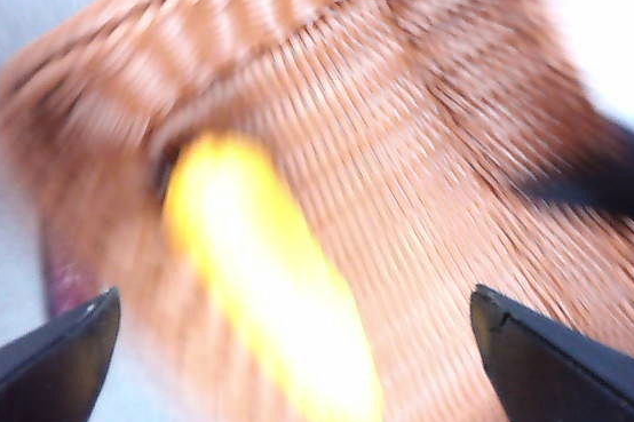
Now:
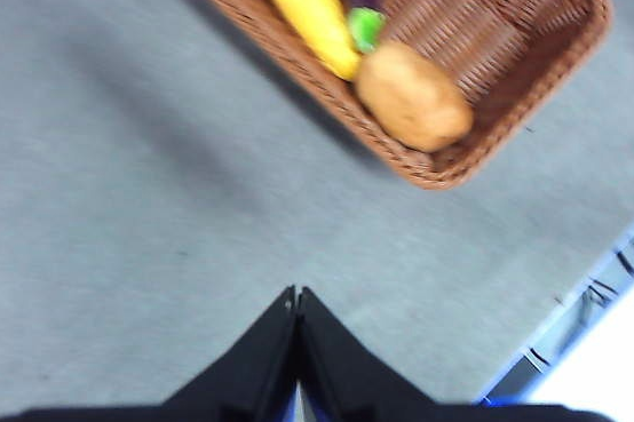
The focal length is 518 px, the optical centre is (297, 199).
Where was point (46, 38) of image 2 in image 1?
out of view
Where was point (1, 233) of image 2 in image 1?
out of view
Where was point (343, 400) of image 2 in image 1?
on the gripper
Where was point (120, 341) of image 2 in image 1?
out of view
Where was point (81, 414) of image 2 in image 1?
on the gripper
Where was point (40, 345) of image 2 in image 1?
out of view
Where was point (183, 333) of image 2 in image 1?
out of view
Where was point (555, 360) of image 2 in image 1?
out of view
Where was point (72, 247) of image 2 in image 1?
out of view
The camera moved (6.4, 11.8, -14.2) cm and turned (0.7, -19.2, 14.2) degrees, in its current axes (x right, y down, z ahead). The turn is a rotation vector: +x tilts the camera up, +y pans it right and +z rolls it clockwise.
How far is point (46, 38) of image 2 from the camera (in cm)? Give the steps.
In image 1: out of view, so can't triangulate
Depth by eye ≈ 51.3 cm
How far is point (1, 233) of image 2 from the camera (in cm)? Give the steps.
In image 1: out of view, so can't triangulate
Depth by eye ≈ 45.5 cm
